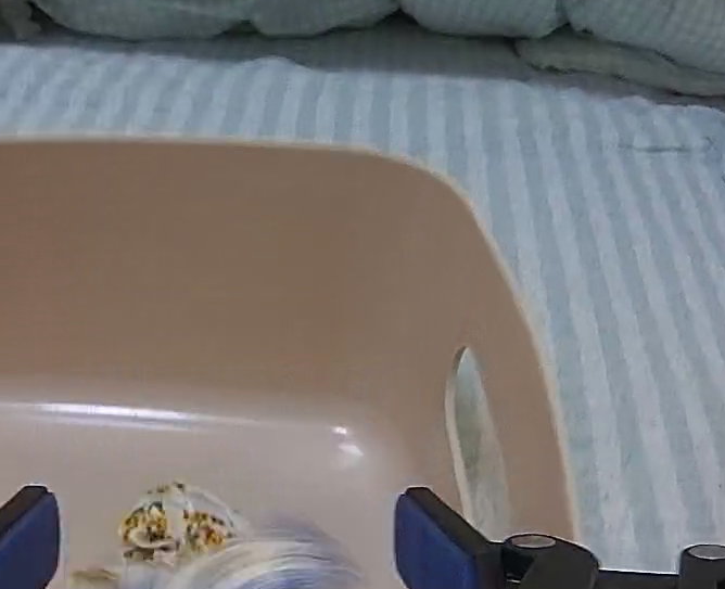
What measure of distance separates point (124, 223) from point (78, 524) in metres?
0.11

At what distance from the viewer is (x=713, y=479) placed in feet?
1.02

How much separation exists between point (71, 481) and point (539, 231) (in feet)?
0.94

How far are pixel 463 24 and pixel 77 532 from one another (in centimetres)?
53.3

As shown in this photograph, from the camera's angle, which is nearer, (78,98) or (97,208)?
(97,208)

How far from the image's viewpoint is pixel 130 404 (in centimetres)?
31.1

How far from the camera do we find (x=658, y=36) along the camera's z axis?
61.1 centimetres

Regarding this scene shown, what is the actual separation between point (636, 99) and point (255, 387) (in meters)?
0.44

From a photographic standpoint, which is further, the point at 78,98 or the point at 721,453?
the point at 78,98

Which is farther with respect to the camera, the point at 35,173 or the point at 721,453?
the point at 721,453

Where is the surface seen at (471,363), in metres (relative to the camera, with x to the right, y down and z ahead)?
(0.032, 0.020, 0.238)

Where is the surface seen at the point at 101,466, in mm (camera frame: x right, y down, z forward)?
(-97, 65, 290)

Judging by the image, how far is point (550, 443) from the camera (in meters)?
0.17

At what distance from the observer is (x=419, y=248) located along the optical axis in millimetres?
265

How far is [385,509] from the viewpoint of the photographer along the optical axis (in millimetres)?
289

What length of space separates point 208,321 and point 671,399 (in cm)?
20.9

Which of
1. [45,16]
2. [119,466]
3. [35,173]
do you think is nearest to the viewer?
[35,173]

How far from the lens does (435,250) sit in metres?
0.26

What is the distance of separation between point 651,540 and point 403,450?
0.336ft

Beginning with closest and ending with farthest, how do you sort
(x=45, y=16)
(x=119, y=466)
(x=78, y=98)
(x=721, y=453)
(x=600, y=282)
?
(x=119, y=466)
(x=721, y=453)
(x=600, y=282)
(x=78, y=98)
(x=45, y=16)

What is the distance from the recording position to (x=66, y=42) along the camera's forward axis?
0.61 metres

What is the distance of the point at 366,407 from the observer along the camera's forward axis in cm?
30.9

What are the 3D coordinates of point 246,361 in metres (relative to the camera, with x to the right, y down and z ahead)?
(-0.044, 0.026, 0.308)
